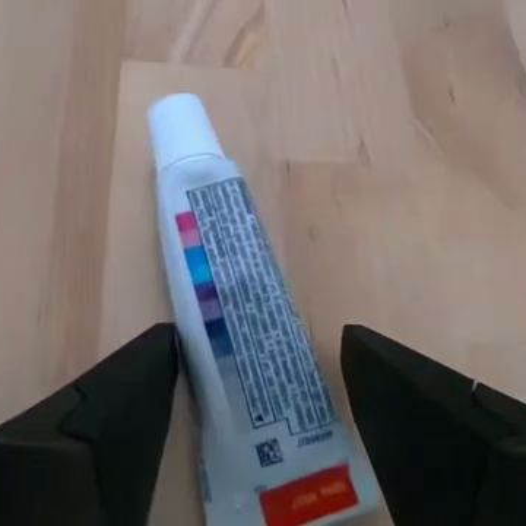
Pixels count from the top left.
Input: How much left-right adjustment before the fingers are lined up with the white toothpaste tube located at (287, 474)? Tell me briefly.
Output: Approximately 3 millimetres right.
Input: Does pointing the jaws straight at the white toothpaste tube located at (287, 474) require an upward or a downward shift in the gripper camera image? Tell me briefly.
Output: Down in the wrist-cam view.
